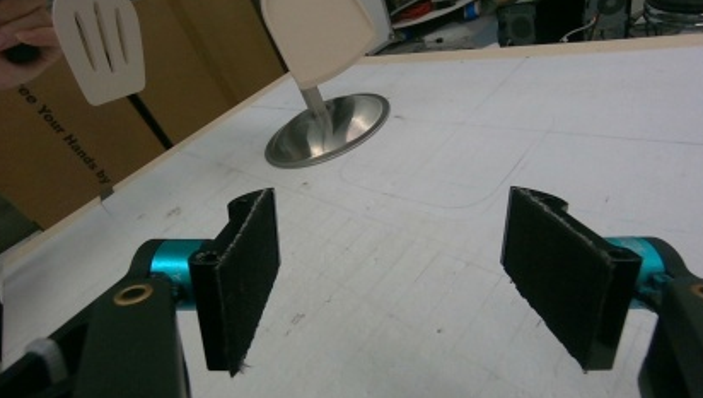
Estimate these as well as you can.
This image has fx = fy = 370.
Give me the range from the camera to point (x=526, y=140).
Approximately 27.0 cm.
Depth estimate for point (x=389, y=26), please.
Approximately 270.7 cm.
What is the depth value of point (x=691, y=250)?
Approximately 16.6 cm.
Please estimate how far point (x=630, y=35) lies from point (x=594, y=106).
Approximately 155.2 cm.
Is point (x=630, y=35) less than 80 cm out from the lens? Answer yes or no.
No.
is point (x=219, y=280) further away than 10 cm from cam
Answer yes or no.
No.
